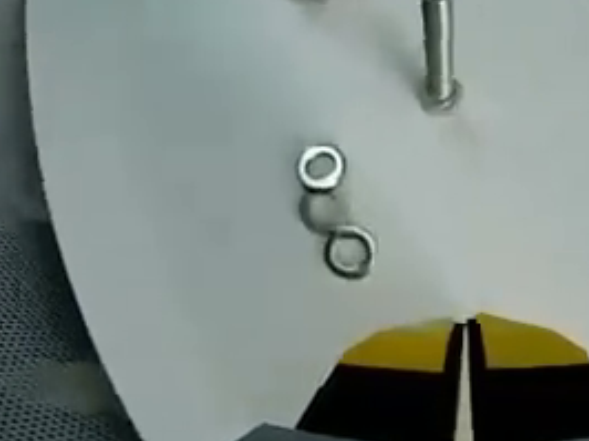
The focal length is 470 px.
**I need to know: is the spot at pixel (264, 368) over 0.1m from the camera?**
Yep

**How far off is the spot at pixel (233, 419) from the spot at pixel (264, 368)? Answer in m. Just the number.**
0.024

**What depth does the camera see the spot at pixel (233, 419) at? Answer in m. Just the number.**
0.163

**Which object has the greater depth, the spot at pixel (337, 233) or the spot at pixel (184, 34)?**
spot at pixel (184, 34)

